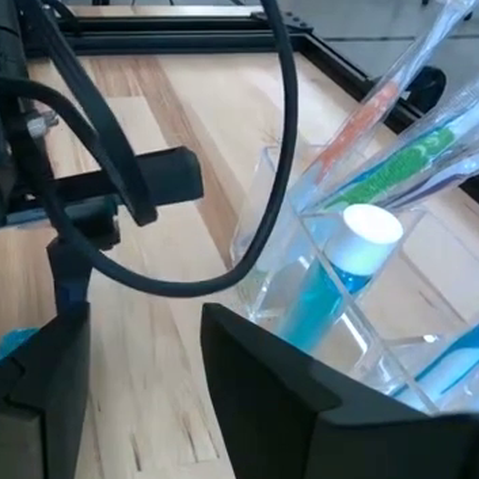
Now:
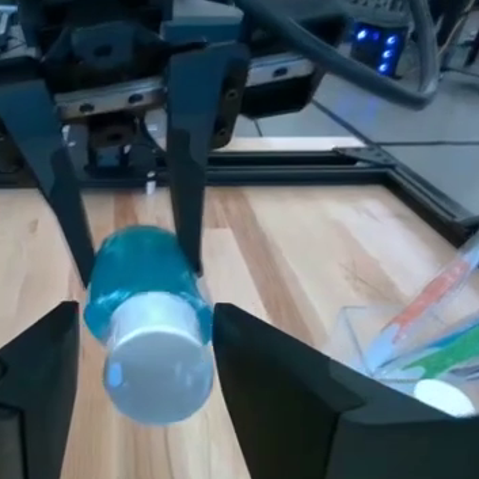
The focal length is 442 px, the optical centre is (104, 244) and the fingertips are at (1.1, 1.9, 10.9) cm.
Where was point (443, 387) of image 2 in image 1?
[370, 209]
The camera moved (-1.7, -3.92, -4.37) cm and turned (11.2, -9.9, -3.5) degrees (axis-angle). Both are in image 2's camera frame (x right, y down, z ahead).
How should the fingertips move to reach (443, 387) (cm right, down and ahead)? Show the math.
In image 1: (370, 209)
Lens distortion: small
Corrected for the turn = (370, 209) rotated by (-11.2, 9.9, 3.5) degrees = (489, 318)
Parallax in y = 318 - 387 = -69 px
Pixels from centre = 318 - 244 = 74 px
Depth = (focal length * move down - pixels from centre * move ahead) / parallax = (442 * (-3.92) - 74 * (-4.37)) / (-69) = (-1732.64 - (-323.38)) / (-69) = -1409.26 / (-69) = 20.4 cm
Right of the camera ≈ 15.8 cm
Down from the camera ≈ 6.7 cm
Offset = (right, down, depth) - fingertips = (15.8, 6.7, 20.4) - (1.1, 1.9, 10.9) = (14.7, 4.8, 9.5) cm
Between the fingers? no
